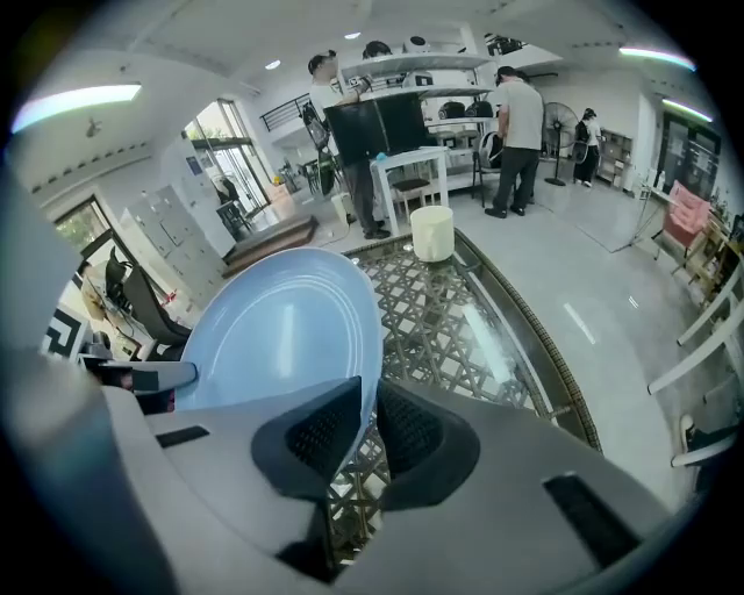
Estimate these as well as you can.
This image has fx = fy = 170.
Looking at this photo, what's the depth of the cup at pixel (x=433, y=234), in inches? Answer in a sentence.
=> The cup at pixel (x=433, y=234) sits 11.5in from the camera.
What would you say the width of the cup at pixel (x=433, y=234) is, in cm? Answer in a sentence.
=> A grasp on the cup at pixel (x=433, y=234) requires a jaw opening of about 7.9cm.
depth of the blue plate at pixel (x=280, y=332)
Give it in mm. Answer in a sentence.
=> In camera coordinates, the blue plate at pixel (x=280, y=332) has a depth of 176mm.
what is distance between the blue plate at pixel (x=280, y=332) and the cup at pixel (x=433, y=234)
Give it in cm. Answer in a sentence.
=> The blue plate at pixel (x=280, y=332) and the cup at pixel (x=433, y=234) sit about 28.1cm from each other.
